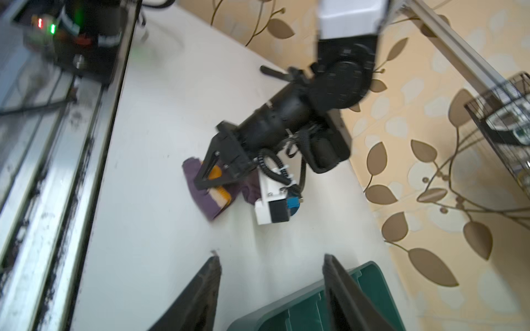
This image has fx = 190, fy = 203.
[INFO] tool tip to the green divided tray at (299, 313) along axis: 0.093 m
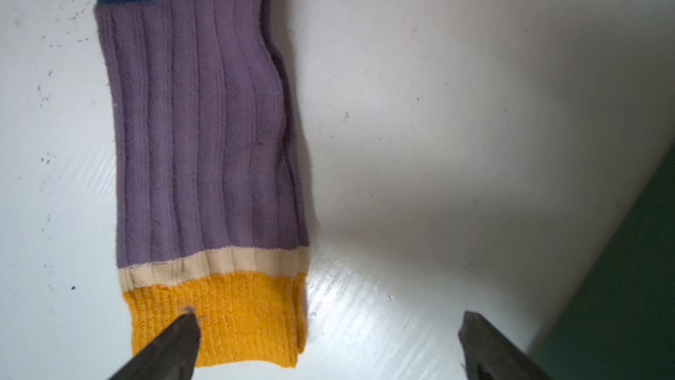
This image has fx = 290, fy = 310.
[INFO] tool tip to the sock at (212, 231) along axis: 0.046 m
